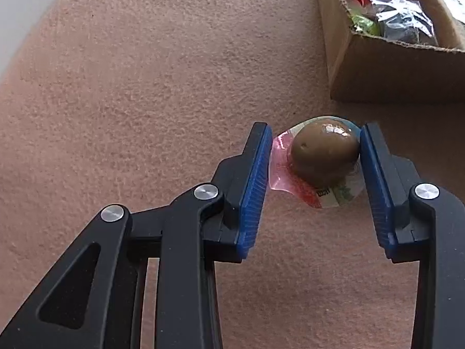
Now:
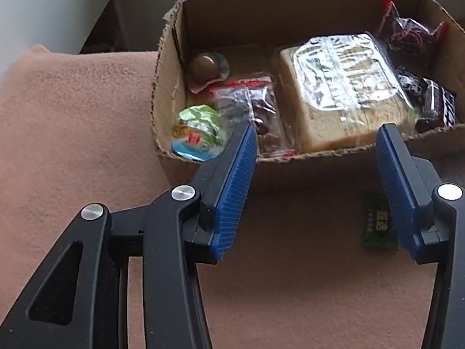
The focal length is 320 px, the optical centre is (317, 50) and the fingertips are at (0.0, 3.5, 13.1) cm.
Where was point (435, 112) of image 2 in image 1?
out of view
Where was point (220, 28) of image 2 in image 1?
out of view
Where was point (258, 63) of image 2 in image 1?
out of view
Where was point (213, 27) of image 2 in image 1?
out of view
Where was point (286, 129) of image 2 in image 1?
[438, 42]
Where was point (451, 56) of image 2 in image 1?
out of view
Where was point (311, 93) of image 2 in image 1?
[459, 13]
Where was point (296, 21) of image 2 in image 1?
out of view
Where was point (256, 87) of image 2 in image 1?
[408, 0]
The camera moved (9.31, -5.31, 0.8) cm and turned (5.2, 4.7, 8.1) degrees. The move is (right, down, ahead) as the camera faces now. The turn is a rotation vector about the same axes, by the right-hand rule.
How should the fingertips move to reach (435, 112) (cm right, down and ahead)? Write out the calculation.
In image 1: out of view, so can't triangulate
Depth ≈ 23.3 cm
Right of the camera ≈ 9.2 cm
Down from the camera ≈ 4.8 cm
From the fingertips = (right, down, depth) - fingertips = (9.2, 4.8, 23.3) - (0.0, 3.5, 13.1) = (9.2, 1.3, 10.2) cm
If I closed now, would that point be between the fingertips? no
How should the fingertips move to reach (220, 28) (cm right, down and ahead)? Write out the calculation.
In image 1: out of view, so can't triangulate
Depth ≈ 29.7 cm
Right of the camera ≈ -9.3 cm
Down from the camera ≈ -2.2 cm
From the fingertips = (right, down, depth) - fingertips = (-9.3, -2.2, 29.7) - (0.0, 3.5, 13.1) = (-9.3, -5.7, 16.6) cm
If I closed now, would that point be between the fingertips? no
